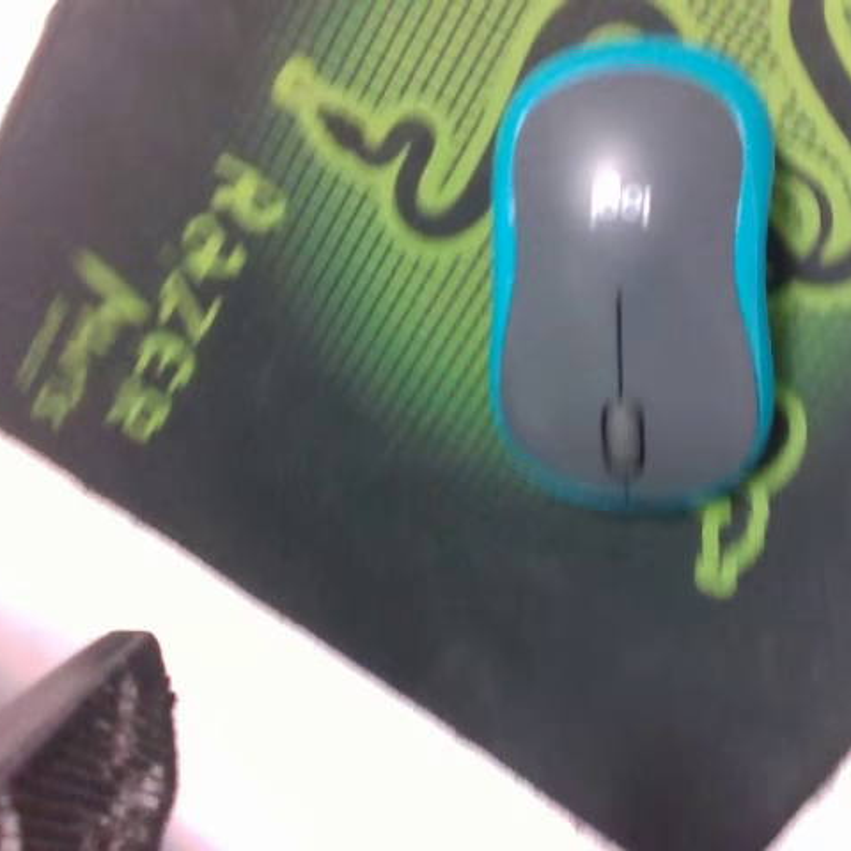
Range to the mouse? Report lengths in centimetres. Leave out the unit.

21.0

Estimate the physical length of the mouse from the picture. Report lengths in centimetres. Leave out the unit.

9.5

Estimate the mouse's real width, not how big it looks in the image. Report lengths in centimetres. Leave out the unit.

5.4

